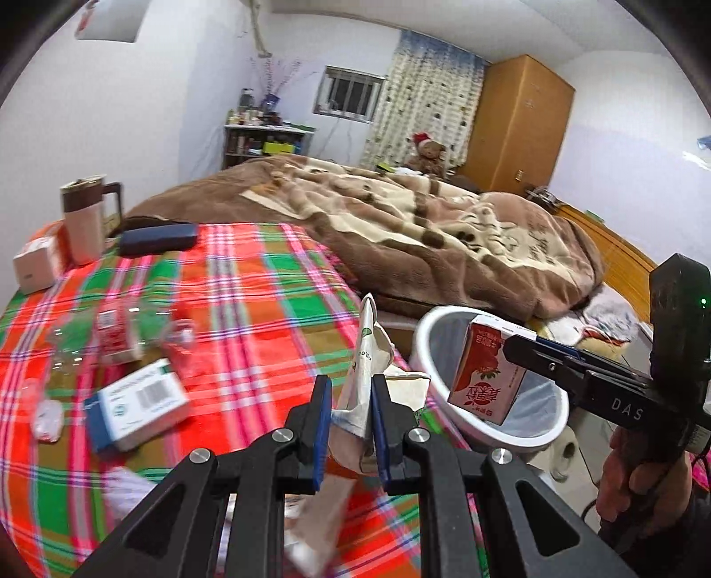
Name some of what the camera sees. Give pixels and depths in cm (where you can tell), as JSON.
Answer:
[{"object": "crumpled paper bag", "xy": [362, 378], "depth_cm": 11.6}, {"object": "blanketed bed", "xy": [445, 240], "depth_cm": 83.7}, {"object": "tumbler", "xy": [85, 222]}, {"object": "navy case", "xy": [158, 239], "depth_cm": 34.3}]

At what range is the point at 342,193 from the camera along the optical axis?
97.0 centimetres

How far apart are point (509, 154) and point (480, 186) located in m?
0.400

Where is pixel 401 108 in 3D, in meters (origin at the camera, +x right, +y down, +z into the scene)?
(0.447, -1.864, 1.969)

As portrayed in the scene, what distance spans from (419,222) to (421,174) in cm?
155.5

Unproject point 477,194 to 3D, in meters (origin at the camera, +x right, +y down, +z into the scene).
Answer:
(0.679, -0.634, 1.277)

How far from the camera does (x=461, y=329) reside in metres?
0.406

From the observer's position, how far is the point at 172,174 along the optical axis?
4.224 feet

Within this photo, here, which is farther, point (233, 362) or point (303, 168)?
point (303, 168)

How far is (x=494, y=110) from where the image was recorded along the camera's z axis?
1.613 meters

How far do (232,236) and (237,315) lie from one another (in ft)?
0.708

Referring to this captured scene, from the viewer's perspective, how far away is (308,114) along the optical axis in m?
2.071

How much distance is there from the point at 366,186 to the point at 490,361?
1.057 meters

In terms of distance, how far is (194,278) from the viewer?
12.61 inches

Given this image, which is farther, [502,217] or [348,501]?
[502,217]

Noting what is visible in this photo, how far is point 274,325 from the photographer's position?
28.9cm

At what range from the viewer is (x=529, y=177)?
163.6 centimetres
